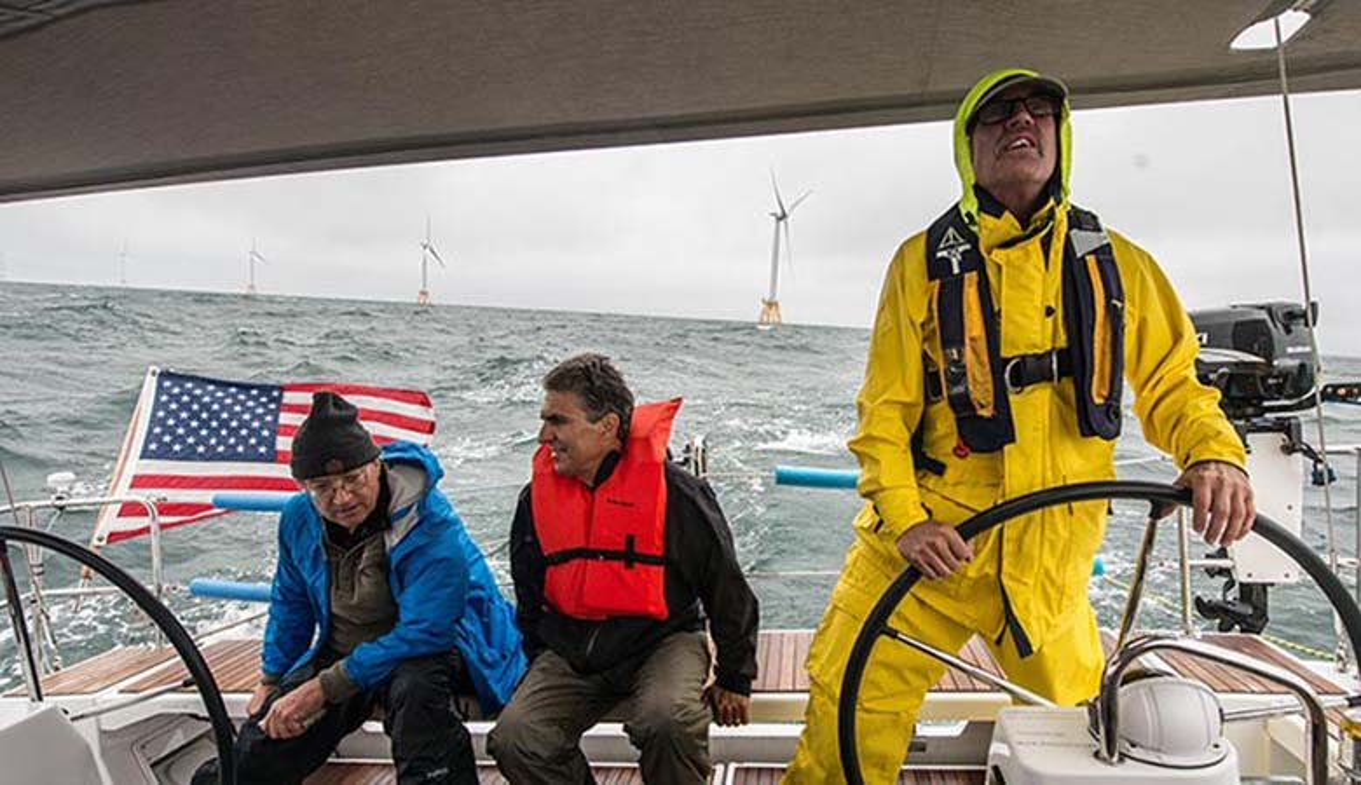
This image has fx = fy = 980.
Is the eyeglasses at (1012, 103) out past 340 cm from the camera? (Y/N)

N

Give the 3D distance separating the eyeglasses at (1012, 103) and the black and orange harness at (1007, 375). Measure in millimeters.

It comes to 439 mm.

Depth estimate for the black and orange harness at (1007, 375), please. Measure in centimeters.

153.7 cm, roughly.

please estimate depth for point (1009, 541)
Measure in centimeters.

The depth is 153.3 cm.

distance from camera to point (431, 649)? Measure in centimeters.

Estimated at 196.7 cm.

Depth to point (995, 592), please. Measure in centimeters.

158.3 cm or so.

